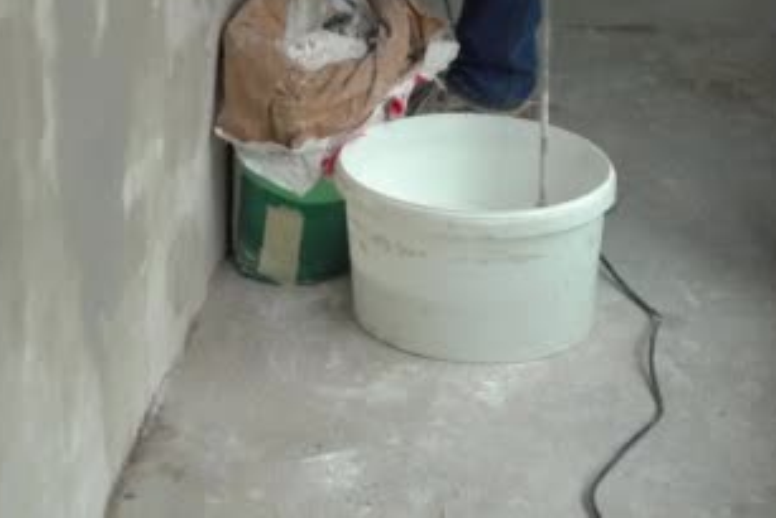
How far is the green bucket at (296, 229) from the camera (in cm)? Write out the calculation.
Edges: (240, 160), (240, 274)
Actual size ≈ 15.4 cm
Apparent size = 274 - 160 = 114 px
Focal length ≈ 1660 px
Depth = focal length × actual size / apparent size = 1660 × 15.4 / 114 = 224.2 cm
